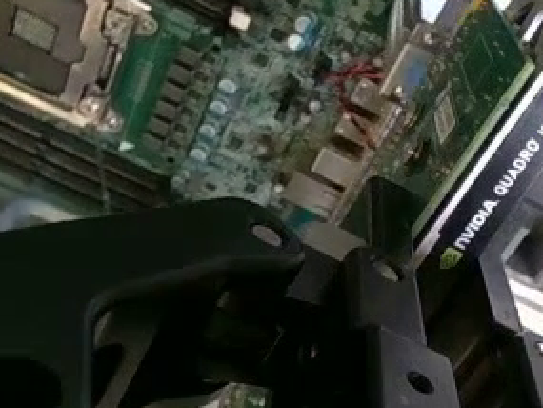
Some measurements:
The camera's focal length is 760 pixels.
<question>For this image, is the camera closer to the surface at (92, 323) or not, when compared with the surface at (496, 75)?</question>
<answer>Yes.</answer>
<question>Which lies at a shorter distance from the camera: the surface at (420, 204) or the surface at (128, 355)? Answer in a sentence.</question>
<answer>The surface at (128, 355) is nearer the lens.</answer>
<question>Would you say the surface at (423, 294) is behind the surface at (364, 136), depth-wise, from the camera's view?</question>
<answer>No.</answer>
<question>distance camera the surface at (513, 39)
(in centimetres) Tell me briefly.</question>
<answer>13.0 centimetres.</answer>
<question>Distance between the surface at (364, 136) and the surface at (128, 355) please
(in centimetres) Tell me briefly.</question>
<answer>approx 28.0 centimetres</answer>
